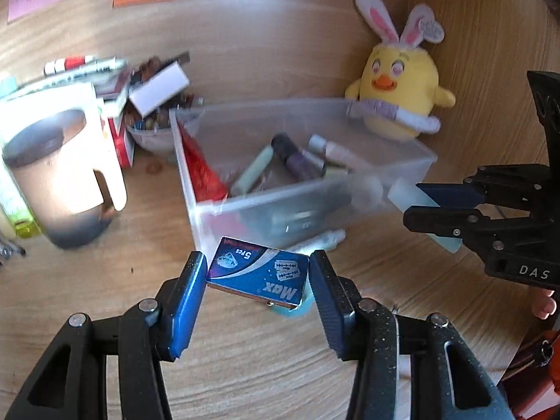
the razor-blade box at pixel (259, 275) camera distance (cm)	11.7
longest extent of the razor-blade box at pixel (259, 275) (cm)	4.8
